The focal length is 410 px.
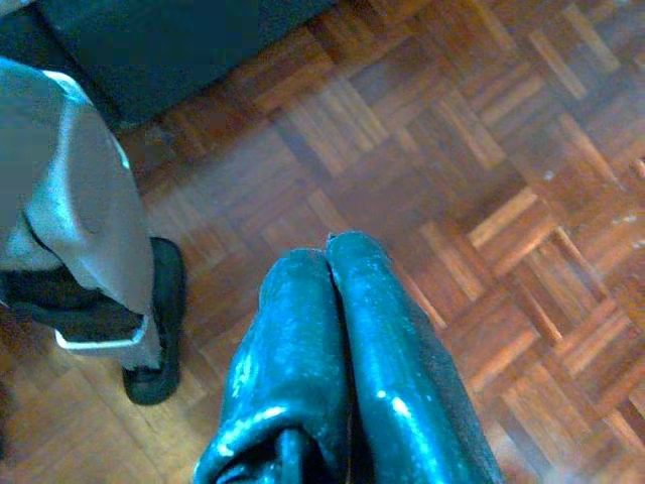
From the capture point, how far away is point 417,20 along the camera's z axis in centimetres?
68.9

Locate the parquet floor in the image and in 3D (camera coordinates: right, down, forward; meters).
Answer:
(524, 183), at (0.347, -0.091, 0.687)

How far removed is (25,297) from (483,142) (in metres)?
0.662

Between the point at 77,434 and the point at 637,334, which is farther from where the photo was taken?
the point at 637,334

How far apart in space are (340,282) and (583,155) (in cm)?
79.2

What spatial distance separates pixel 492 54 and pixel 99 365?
0.806 metres

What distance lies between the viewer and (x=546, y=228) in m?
0.684

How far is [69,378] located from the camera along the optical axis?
0.569 meters

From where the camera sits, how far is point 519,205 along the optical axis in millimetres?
682

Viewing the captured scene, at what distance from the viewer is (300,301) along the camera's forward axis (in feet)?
0.216

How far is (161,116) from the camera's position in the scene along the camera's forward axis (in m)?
0.622

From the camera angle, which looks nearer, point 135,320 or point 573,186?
point 135,320

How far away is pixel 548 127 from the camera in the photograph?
702 millimetres

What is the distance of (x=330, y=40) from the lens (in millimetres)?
665

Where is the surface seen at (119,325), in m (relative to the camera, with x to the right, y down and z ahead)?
(-0.160, 0.070, 0.317)

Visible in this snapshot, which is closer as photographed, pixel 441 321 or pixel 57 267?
pixel 57 267

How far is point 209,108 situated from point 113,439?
50.8 cm

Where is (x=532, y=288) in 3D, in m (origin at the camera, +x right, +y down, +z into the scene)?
(0.353, 0.088, 0.670)
